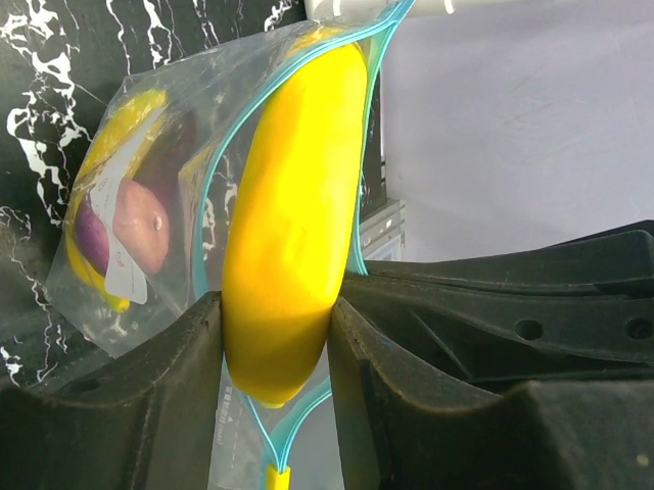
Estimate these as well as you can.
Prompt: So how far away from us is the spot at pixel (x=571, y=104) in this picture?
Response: 61.4 centimeters

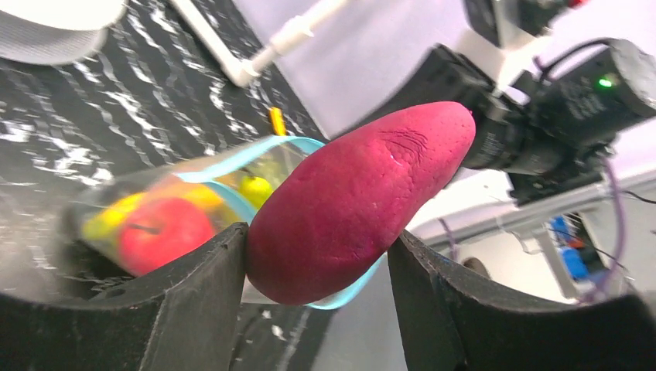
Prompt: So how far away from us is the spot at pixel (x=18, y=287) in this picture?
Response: 28.7 centimeters

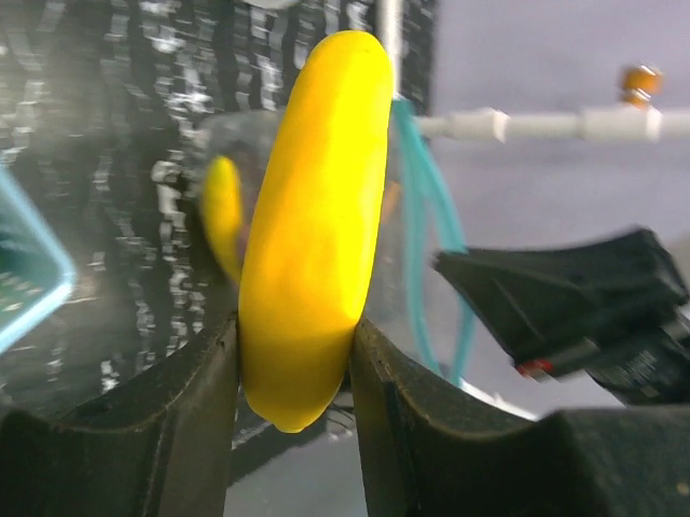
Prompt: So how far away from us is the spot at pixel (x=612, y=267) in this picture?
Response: 27.9 centimeters

